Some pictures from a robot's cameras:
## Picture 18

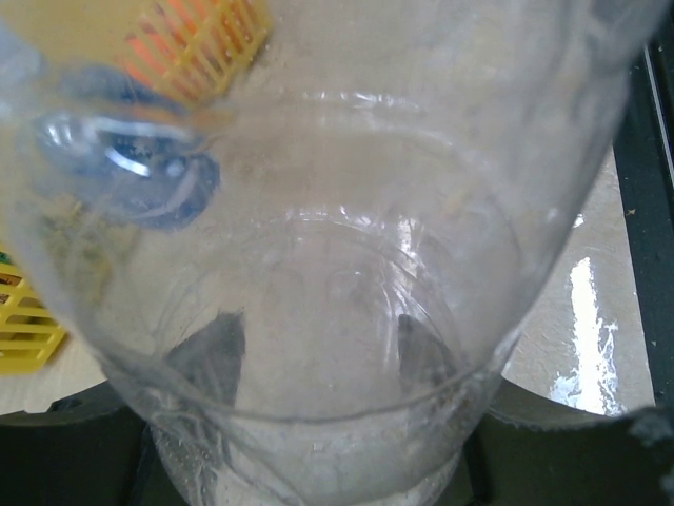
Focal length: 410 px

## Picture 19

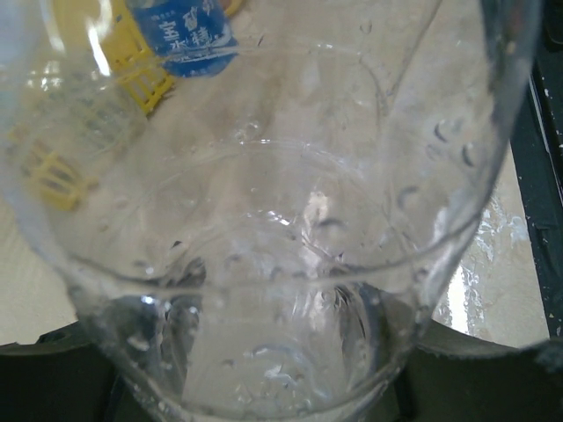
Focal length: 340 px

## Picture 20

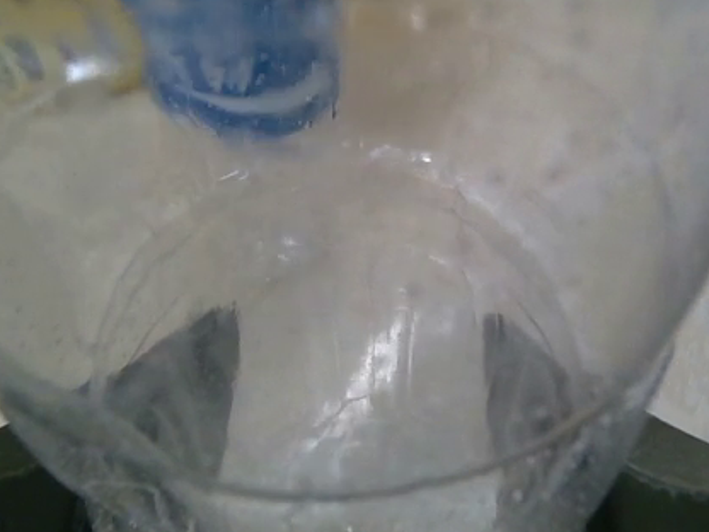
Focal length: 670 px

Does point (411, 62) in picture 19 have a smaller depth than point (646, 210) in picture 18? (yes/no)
no
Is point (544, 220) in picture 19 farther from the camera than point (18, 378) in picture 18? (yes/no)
no
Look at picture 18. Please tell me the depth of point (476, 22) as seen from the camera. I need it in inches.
12.8
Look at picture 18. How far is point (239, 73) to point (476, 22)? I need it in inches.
8.2
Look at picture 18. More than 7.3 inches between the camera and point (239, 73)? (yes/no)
yes
